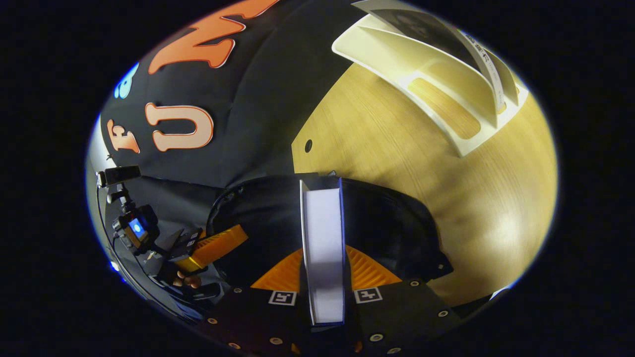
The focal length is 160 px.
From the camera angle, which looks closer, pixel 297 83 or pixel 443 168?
pixel 443 168

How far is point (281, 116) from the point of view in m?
0.568

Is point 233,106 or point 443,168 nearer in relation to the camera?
point 443,168

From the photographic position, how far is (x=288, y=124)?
62.7 cm

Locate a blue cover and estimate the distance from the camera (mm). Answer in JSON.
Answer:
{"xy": [322, 238], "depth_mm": 117}

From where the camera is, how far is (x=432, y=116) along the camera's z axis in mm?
205

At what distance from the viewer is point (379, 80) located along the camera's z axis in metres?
0.313

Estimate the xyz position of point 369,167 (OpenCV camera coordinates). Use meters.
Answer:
(0.116, -0.038, 0.346)

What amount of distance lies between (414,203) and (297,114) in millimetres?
563

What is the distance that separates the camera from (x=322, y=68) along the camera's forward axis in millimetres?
403

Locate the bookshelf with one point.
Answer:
(436, 89)

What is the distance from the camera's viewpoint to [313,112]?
0.608 meters

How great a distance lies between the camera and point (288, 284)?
0.250 ft

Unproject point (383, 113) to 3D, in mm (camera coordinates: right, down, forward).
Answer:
(150, -178, 311)

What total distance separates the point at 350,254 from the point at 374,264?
0.082 ft

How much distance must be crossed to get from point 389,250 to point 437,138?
0.234m

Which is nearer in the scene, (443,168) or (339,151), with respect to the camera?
(443,168)

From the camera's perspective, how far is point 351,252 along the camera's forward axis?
0.395 ft

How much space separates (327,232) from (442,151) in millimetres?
238
